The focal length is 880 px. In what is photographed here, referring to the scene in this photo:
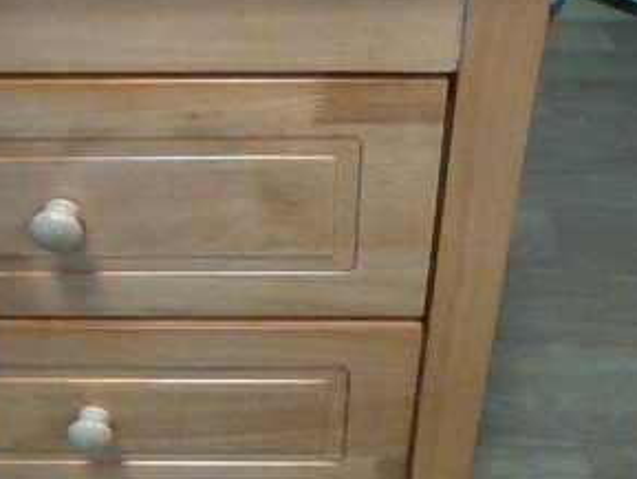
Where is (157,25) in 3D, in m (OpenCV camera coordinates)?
(-0.071, -0.094, 0.376)

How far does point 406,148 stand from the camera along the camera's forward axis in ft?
1.385

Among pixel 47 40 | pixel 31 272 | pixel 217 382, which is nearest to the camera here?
pixel 47 40

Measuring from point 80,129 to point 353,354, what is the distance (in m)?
0.201

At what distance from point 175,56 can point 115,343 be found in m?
0.182

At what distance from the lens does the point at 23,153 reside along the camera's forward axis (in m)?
0.414

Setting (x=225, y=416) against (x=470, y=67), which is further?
(x=225, y=416)

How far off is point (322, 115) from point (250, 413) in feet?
0.682

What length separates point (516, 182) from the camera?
1.427ft

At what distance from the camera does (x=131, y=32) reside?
37.7 centimetres

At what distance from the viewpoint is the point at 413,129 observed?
0.416m

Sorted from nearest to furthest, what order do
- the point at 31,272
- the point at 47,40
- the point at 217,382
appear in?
the point at 47,40 < the point at 31,272 < the point at 217,382

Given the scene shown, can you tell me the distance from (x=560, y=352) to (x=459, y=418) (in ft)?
1.097

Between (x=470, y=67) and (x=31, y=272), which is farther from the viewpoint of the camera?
(x=31, y=272)

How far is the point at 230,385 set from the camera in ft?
1.696

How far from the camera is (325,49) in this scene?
387 millimetres

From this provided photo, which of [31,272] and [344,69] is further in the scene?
[31,272]

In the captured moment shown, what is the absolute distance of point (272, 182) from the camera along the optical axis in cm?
43.1

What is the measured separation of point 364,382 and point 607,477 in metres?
0.315

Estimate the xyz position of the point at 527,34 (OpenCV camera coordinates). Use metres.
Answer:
(0.092, -0.091, 0.385)

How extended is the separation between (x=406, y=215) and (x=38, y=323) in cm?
21.0

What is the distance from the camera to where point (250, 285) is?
1.548 ft

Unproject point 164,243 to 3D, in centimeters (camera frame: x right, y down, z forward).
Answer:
(-8.0, 0.2, 45.2)
